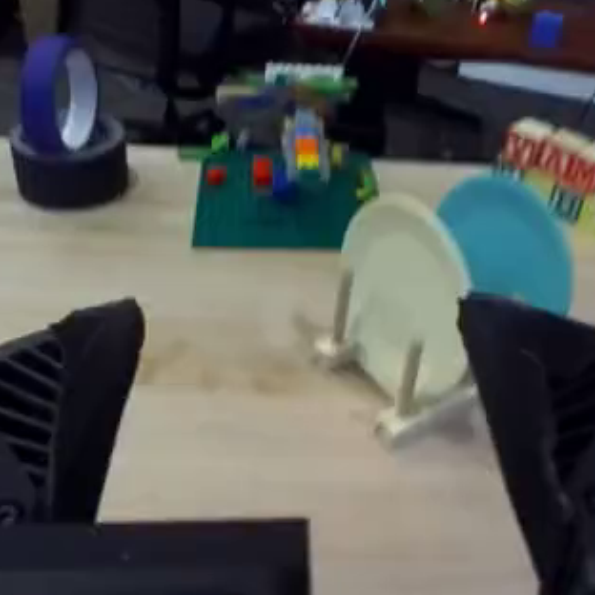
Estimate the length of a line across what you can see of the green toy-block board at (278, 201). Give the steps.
Physical span: about 13.9 cm
Endpoints: (197, 201), (359, 201)
Apparent span = 359 - 197 = 162 px
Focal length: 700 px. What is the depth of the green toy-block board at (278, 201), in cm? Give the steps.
Distance = focal length * physical span / apparent span = 700 * 13.9 / 162 = 60.1 cm
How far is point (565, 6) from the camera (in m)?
1.528
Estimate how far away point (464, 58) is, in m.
1.318
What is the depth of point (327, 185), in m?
0.624
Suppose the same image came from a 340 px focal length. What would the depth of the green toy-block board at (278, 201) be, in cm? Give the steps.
Distance = focal length * physical span / apparent span = 340 * 13.9 / 162 = 29.2 cm
